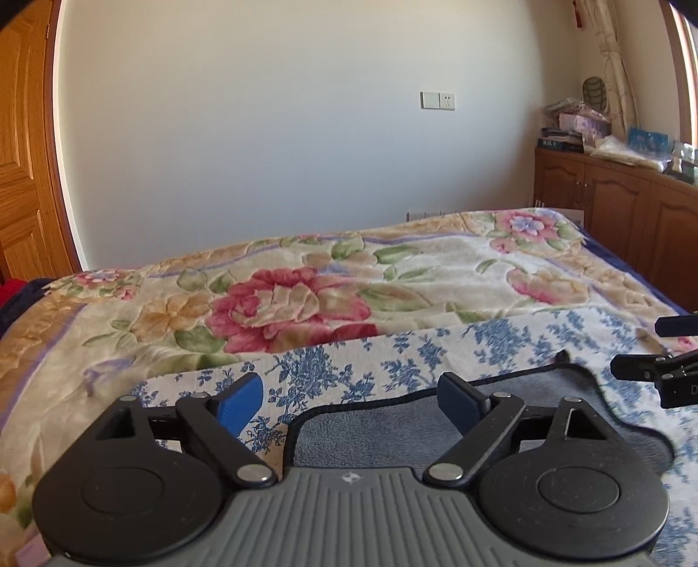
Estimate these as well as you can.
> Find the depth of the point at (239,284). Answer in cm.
58.3 centimeters.
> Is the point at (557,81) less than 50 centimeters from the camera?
No.
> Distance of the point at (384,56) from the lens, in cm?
114.2 centimeters.
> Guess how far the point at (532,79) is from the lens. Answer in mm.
1222 millimeters.
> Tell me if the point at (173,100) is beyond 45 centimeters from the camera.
Yes.
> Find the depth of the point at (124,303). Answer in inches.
21.0 inches.
